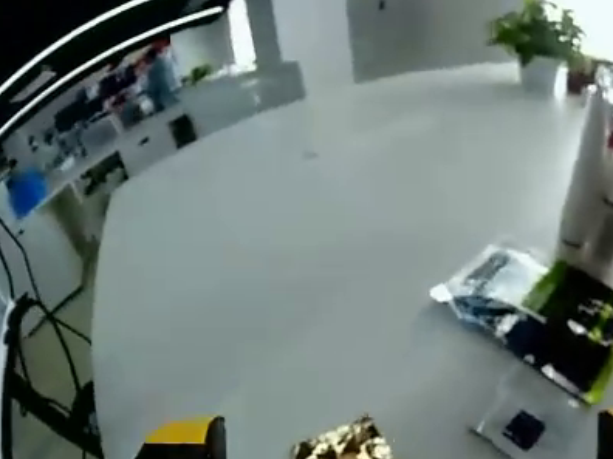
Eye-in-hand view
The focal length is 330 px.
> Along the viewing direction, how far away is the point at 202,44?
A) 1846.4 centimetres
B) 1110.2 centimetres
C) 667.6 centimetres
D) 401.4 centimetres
D
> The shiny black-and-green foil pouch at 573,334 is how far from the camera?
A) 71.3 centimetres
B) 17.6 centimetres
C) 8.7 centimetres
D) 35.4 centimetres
B
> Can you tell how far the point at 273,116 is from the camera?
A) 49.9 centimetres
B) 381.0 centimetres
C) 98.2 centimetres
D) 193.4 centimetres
C
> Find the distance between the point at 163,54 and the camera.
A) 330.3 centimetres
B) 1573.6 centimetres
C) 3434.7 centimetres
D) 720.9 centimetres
A
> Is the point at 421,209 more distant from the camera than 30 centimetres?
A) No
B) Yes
B
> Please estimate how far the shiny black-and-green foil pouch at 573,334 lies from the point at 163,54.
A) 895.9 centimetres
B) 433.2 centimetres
B
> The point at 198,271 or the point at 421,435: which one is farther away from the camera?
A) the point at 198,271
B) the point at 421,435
A
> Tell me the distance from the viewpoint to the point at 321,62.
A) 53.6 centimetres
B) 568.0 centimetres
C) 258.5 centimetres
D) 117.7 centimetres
C
